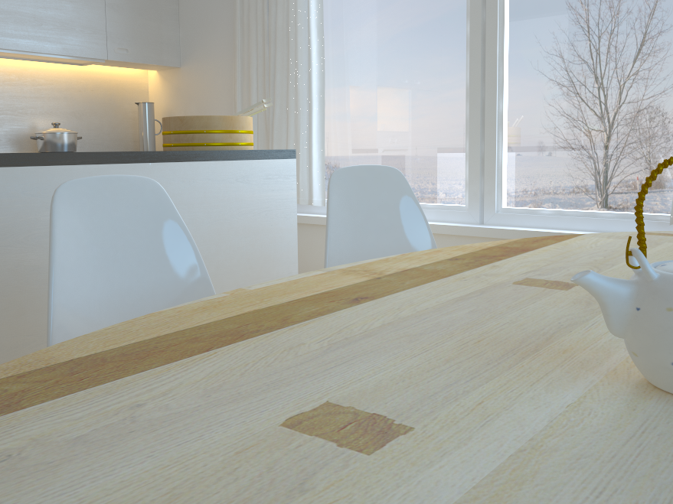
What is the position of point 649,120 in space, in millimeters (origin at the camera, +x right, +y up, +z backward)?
(1392, 587, -3025)

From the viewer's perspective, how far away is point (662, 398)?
0.60 m

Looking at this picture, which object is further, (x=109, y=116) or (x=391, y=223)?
(x=109, y=116)

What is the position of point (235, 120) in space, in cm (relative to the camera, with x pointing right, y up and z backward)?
(-40, 53, -268)

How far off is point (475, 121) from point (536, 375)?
118 inches

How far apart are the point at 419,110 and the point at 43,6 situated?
91.6 inches

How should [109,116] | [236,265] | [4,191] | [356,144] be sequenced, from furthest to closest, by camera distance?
[109,116] → [356,144] → [236,265] → [4,191]

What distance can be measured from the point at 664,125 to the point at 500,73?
816 millimetres

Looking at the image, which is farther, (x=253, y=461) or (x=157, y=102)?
(x=157, y=102)

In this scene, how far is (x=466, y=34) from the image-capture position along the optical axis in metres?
3.49

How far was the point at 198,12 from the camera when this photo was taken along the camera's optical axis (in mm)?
4598

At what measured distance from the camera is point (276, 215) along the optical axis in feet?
9.17

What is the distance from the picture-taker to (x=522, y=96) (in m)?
3.37

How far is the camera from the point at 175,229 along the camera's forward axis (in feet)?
4.85

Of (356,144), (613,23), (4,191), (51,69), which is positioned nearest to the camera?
(4,191)

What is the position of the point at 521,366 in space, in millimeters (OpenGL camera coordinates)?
(185, -115, -689)

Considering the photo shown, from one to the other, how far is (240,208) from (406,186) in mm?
843

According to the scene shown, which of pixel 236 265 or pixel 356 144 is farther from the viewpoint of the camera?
pixel 356 144

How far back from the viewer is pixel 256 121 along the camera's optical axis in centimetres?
428

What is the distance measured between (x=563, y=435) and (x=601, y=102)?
2.94 meters

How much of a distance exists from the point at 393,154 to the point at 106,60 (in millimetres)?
2002

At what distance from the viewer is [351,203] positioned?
6.31 ft

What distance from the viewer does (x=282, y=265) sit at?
2.85 metres
